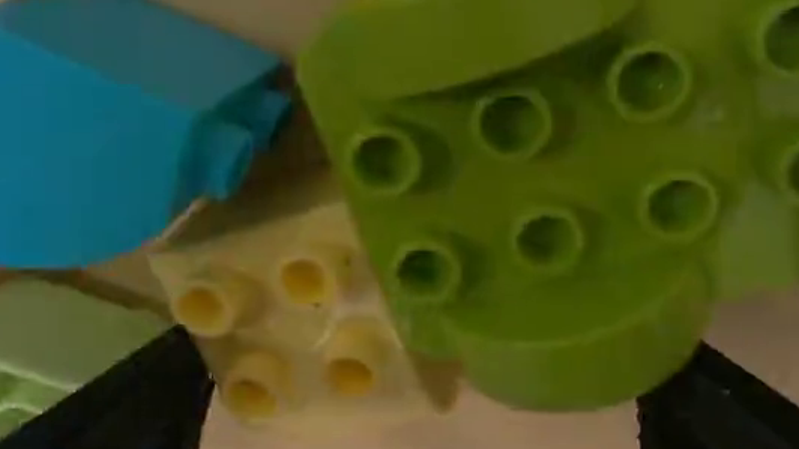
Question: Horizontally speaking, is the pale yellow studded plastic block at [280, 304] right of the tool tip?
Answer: No

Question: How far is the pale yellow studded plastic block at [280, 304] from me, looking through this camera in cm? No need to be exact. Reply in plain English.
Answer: The pale yellow studded plastic block at [280, 304] appears at a camera distance of 9 centimetres.

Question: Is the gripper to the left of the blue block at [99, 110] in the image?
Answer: No

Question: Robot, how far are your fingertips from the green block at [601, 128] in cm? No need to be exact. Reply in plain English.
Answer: The gap from the gripper tips to the green block at [601, 128] is around 5 centimetres.

